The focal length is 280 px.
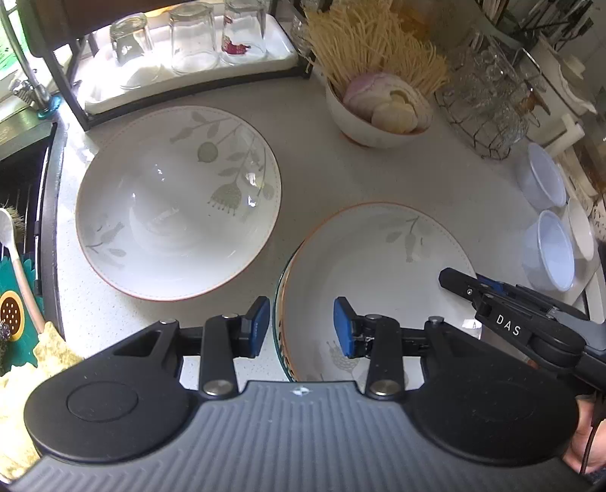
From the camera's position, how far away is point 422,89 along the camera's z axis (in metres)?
0.24

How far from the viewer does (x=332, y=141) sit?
11.70 inches

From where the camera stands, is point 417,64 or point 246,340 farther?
point 417,64

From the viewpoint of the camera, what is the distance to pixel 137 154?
0.764ft

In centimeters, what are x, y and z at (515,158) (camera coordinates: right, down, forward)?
(37.1, -13.8, 37.8)

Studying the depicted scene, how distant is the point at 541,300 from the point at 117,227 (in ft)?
1.26

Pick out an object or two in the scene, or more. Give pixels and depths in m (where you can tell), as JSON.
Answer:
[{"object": "sink rack", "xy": [23, 242]}, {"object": "colourful patterned plate", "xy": [279, 326]}, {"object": "tray", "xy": [151, 86], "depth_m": 0.253}]

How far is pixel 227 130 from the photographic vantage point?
0.818ft

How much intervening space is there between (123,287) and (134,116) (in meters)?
0.20

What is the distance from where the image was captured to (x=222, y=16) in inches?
9.80

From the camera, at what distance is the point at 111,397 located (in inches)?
1.85

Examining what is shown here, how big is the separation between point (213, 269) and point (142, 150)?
138mm

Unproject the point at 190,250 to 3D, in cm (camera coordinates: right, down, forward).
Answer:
(-9.5, 1.1, 23.1)

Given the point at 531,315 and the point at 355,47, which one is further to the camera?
the point at 355,47

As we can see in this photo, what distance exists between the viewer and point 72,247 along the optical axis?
20.6 cm

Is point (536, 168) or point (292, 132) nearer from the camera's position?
point (292, 132)

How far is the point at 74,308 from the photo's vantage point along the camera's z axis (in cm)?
19.0

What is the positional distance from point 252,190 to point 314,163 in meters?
0.07
